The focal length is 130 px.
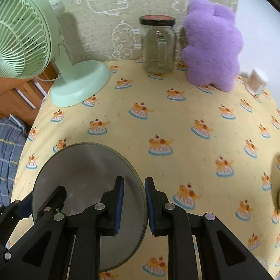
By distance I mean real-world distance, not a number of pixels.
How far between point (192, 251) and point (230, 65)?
0.973 feet

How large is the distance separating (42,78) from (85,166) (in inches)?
16.71

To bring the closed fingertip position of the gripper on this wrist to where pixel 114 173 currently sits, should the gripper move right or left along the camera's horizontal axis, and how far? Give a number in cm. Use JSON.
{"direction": "left", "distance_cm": 1.9}

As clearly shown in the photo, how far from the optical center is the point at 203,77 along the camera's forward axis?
0.778 feet

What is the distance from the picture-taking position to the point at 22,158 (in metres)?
0.209

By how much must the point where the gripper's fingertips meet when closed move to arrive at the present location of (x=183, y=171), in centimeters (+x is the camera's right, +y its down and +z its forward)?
(7.0, 0.2, 5.7)

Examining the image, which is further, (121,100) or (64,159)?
(121,100)

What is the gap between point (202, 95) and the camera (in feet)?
0.815

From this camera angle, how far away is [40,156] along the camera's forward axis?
0.208m

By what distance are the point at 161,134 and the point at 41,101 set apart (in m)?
0.567

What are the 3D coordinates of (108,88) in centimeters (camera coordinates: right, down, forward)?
(-6.9, -11.4, 27.2)

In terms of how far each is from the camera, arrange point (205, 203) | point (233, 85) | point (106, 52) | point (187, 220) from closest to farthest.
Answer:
point (187, 220)
point (205, 203)
point (233, 85)
point (106, 52)

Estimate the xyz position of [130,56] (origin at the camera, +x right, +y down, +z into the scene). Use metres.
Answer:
(-0.025, -0.240, 0.325)

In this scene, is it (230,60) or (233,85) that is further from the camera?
(233,85)

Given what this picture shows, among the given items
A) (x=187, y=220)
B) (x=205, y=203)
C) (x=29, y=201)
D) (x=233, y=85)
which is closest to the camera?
(x=187, y=220)

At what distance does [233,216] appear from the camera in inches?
5.61

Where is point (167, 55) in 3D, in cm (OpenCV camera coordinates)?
(5.8, -17.4, 22.8)

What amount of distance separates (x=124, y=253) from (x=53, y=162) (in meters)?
0.115

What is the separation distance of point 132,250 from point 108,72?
13.26 inches

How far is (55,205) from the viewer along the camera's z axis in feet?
0.320

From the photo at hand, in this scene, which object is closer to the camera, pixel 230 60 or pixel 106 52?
pixel 230 60

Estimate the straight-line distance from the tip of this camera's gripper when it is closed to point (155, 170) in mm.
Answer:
67

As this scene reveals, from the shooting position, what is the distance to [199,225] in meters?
0.062

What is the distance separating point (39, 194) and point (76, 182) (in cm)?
4.9

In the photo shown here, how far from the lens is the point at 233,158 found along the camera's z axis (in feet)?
0.608

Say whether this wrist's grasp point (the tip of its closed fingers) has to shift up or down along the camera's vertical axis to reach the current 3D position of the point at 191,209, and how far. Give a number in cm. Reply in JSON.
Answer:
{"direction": "down", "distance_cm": 5.3}

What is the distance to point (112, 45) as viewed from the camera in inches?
11.47
